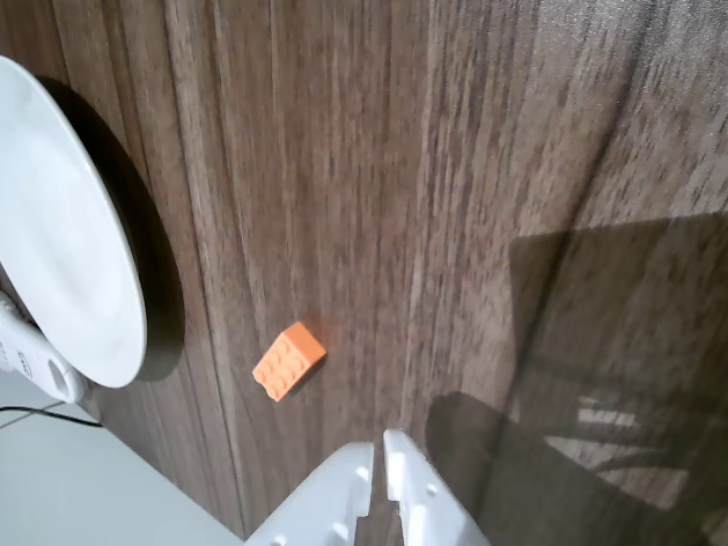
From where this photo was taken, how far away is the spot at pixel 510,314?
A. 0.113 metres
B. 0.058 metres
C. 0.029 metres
A
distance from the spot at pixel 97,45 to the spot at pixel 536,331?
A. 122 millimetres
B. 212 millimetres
B
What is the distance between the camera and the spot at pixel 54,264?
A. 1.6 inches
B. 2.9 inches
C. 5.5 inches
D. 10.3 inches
D
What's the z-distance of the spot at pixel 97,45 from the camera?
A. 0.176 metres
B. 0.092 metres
A
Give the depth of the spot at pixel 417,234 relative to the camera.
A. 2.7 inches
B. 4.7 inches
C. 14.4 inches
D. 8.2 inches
B
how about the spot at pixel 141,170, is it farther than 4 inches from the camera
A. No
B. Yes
B
